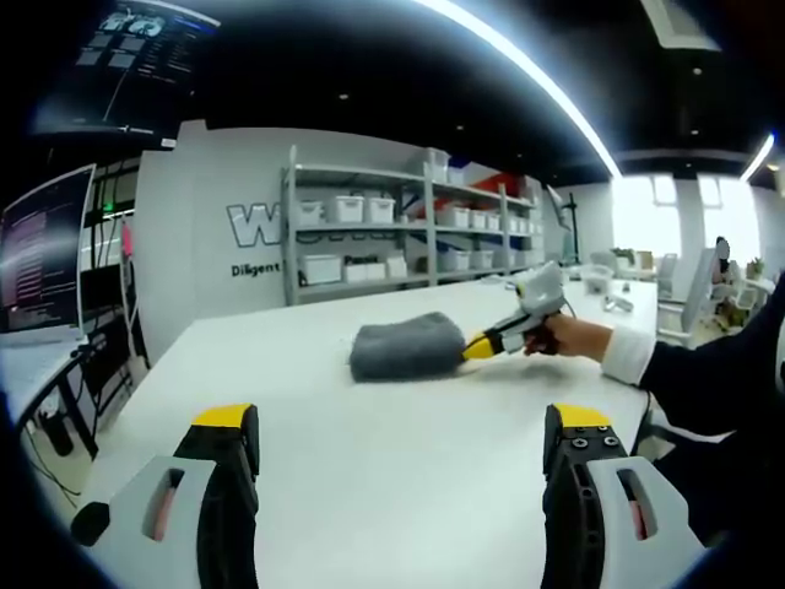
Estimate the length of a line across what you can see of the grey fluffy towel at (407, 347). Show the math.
Physical size ≈ 18.6 cm
Endpoints: (350, 357), (463, 339)
Apparent size = √((463 - 350)² + (357 - 339)²) = 114 px
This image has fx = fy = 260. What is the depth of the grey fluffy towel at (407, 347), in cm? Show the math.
Distance from the camera = focal length × physical size / apparent size = 260 × 18.6 / 114 = 42.4 cm
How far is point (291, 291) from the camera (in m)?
2.527
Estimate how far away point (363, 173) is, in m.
2.410
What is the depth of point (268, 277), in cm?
251.0
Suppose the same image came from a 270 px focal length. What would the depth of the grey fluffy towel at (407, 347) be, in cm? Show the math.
Distance from the camera = focal length × physical size / apparent size = 270 × 18.6 / 114 = 44.1 cm
